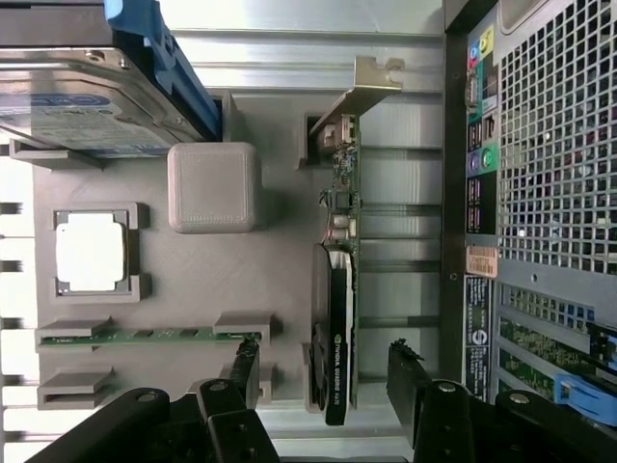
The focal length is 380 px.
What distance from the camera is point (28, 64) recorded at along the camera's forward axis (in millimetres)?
114

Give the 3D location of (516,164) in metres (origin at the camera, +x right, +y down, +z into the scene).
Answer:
(0.108, -0.037, 0.195)

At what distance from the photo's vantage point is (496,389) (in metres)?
0.24

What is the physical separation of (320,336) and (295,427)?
0.11 meters

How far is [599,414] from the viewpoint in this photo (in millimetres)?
134

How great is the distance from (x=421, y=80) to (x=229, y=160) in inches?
7.85

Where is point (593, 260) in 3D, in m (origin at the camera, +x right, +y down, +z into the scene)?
(0.110, 0.010, 0.144)

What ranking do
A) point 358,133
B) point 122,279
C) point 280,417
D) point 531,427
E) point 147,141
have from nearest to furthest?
point 531,427 < point 358,133 < point 147,141 < point 122,279 < point 280,417

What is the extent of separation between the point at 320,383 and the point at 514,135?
0.548ft

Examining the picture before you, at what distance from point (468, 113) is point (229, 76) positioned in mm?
161

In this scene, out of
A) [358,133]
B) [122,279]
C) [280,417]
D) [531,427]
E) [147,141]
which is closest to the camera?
[531,427]

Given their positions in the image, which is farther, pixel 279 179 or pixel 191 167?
pixel 279 179

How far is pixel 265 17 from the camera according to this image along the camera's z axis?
0.26 meters

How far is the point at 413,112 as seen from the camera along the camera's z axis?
10.45 inches

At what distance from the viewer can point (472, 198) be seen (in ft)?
0.79

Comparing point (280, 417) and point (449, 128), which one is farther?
point (280, 417)

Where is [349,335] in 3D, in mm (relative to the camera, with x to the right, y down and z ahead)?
(20, 49, 186)

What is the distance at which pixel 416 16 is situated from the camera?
0.863 feet

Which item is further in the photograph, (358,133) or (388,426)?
(388,426)

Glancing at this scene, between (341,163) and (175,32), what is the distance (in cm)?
15.9

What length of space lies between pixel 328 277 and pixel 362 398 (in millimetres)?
131

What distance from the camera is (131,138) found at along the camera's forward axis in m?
0.20

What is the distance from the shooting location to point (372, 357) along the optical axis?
27.0cm
